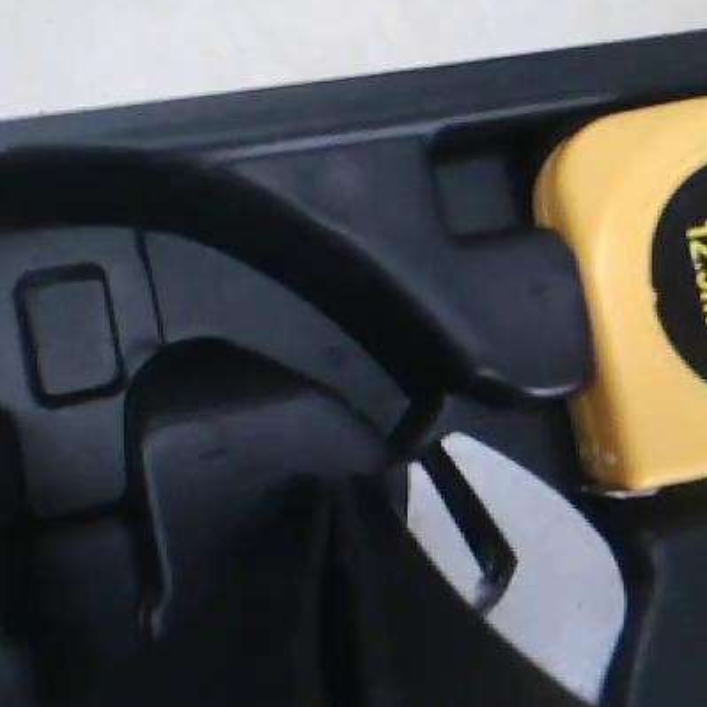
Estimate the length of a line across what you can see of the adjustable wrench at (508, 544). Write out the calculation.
Actual span ≈ 3.5 cm
Edges: (419, 464), (618, 643)
Span in pixels = sqrt((618 - 419)^2 + (643 - 464)^2) = 268 px
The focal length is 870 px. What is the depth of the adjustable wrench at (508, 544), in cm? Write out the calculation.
Depth = focal length * actual span / span in pixels = 870 * 3.5 / 268 = 11.4 cm
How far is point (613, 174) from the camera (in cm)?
12.6
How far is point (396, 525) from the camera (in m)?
0.100
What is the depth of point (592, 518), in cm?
12.9
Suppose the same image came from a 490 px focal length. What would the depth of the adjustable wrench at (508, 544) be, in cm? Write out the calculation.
Depth = focal length * actual span / span in pixels = 490 * 3.5 / 268 = 6.4 cm
